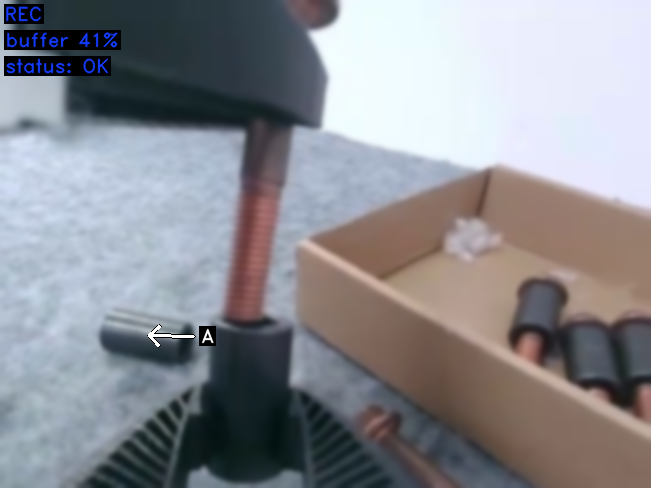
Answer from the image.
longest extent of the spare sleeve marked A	3.6 cm.
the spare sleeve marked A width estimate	1.6 cm.
